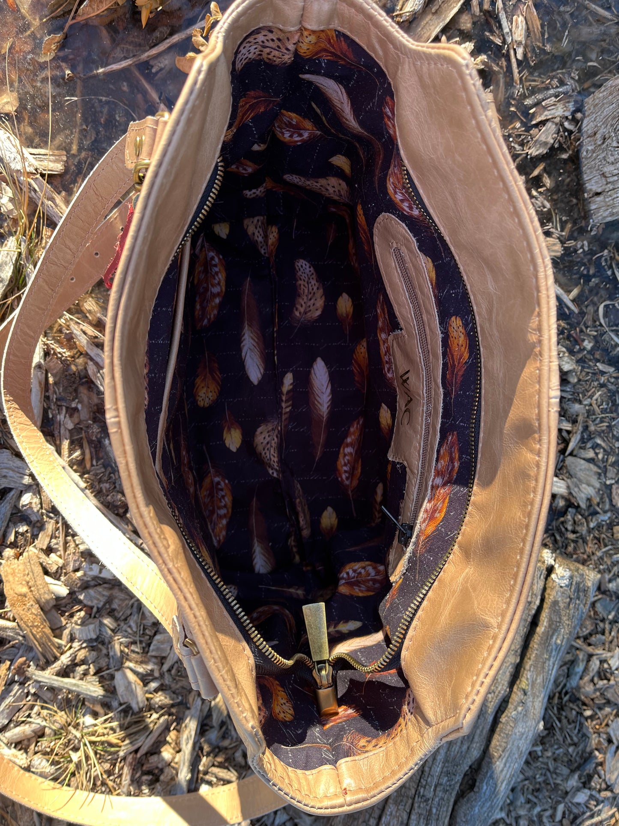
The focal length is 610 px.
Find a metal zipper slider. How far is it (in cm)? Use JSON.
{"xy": [321, 659], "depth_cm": 26.3}
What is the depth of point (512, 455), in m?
0.22
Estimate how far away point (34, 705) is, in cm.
33.7
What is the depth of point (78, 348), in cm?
35.1
